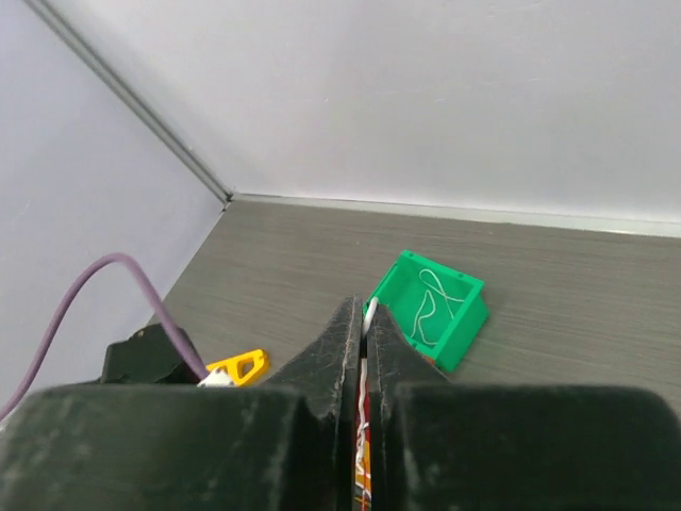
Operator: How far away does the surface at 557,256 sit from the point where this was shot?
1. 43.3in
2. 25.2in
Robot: 2.
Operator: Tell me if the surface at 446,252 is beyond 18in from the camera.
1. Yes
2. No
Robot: 1.
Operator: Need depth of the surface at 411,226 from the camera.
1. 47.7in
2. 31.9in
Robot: 2.
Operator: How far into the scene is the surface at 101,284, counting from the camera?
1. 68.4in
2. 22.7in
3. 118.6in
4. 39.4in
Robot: 4.
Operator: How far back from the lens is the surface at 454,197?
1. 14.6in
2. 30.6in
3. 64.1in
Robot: 2.
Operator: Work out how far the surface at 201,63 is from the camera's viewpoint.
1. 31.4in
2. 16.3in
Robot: 1.
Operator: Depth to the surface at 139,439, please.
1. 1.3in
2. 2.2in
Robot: 1.
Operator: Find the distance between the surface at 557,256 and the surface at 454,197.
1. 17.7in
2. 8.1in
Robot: 2.
